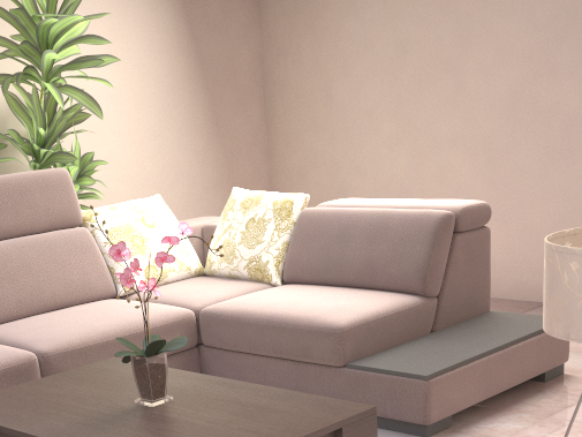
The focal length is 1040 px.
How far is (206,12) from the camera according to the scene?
6.60 meters

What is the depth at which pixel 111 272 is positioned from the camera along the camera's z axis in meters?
4.74

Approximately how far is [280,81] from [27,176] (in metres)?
2.55

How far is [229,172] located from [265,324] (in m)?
2.77

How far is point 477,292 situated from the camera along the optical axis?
448 centimetres

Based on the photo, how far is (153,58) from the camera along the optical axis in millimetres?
6310

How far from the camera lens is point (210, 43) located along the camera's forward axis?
6627 millimetres

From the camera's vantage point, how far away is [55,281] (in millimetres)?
4495

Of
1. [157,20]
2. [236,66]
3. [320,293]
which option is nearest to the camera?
[320,293]

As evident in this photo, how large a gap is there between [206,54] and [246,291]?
2.36m

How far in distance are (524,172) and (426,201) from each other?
135cm

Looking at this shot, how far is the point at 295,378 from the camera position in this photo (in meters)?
4.03

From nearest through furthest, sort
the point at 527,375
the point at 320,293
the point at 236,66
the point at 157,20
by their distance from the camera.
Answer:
the point at 527,375, the point at 320,293, the point at 157,20, the point at 236,66

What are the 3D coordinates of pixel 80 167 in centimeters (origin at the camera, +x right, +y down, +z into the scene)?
(-102, -24, 523)

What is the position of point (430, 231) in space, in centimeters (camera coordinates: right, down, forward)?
(55, 6, 429)

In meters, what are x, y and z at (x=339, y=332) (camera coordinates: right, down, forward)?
(0.18, 0.41, 3.86)

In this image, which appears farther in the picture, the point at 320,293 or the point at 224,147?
the point at 224,147

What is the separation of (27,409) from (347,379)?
4.09 ft

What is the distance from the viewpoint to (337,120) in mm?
6592

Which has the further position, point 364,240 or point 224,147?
point 224,147

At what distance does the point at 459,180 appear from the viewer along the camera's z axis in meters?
6.05

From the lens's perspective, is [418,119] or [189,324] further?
[418,119]

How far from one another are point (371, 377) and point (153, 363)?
3.29 feet
